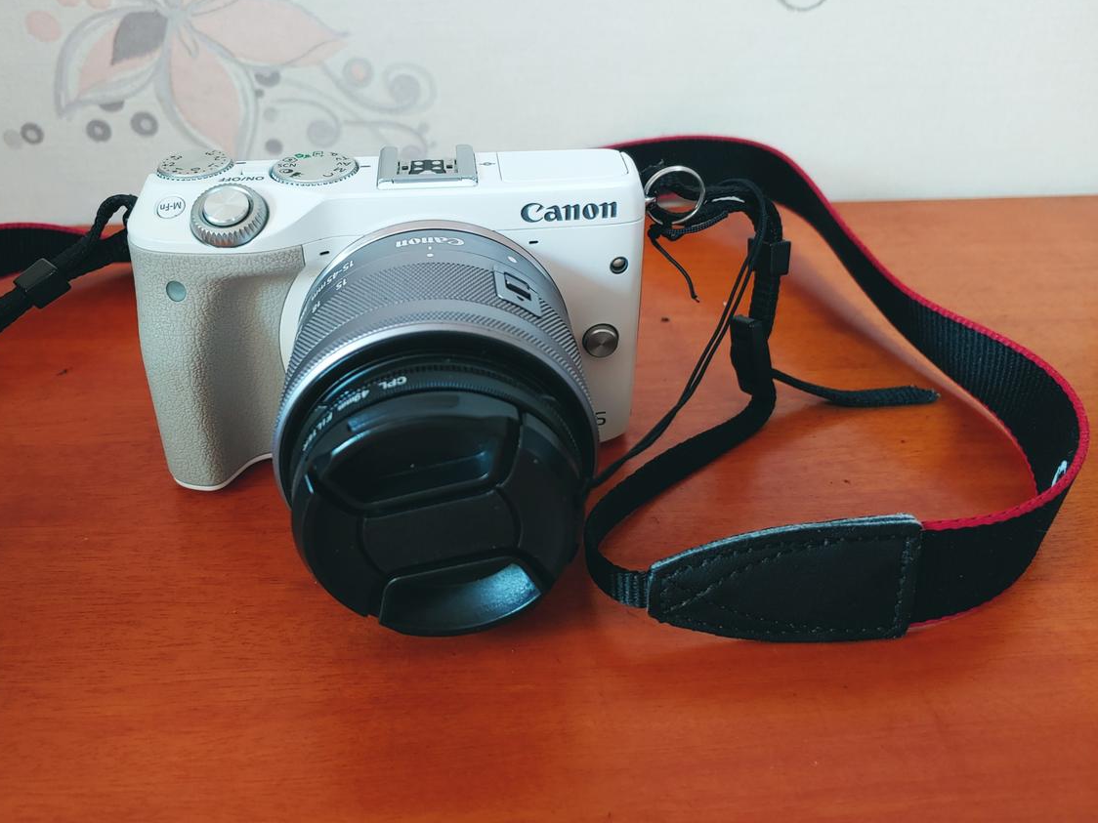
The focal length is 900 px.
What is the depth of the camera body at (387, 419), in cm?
18.7
